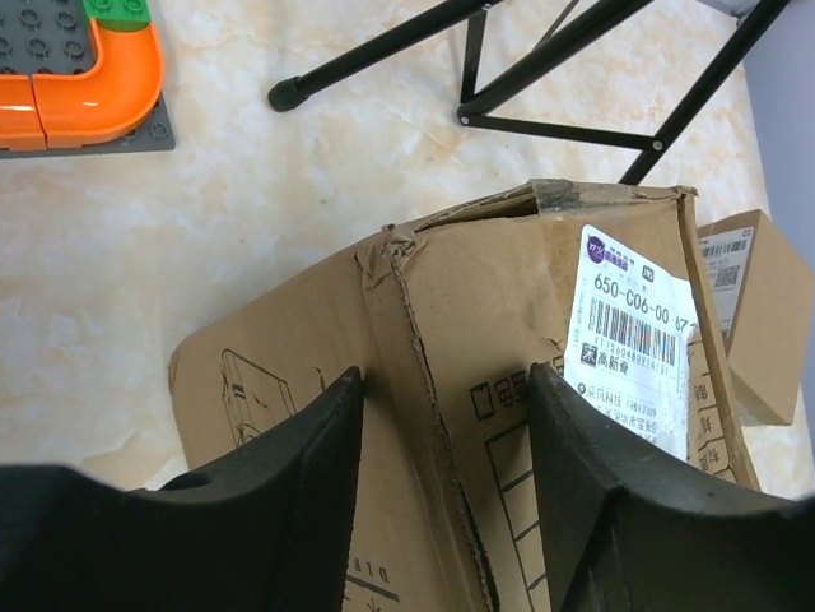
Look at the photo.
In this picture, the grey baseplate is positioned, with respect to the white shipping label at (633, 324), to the left.
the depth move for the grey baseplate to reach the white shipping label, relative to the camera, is closer
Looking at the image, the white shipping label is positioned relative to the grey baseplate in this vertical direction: down.
